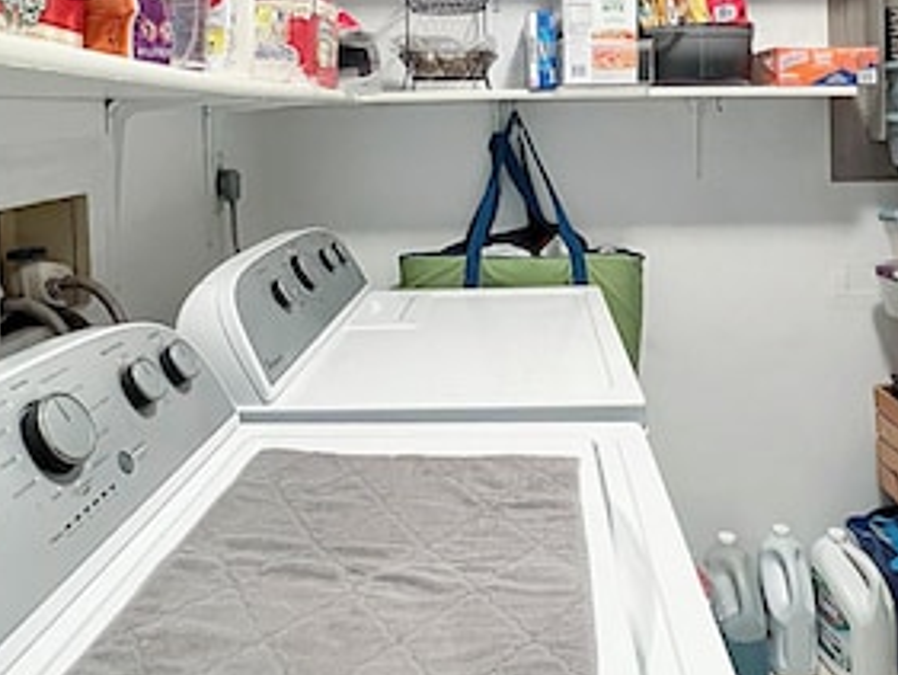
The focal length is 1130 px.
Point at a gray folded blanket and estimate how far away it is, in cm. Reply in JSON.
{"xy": [337, 657], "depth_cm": 80.7}
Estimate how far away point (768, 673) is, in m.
2.31
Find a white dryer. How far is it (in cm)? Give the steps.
Position in the image: (401, 343)
Opposite edges: (180, 315), (637, 372)
Apparent size = √((637 - 180)² + (372 - 315)²) = 461 px
Real size ≈ 62.3 cm
Depth = focal length · real size / apparent size = 1130 · 62.3 / 461 = 152.7 cm
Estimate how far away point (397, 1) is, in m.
2.48
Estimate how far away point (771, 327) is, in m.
2.50
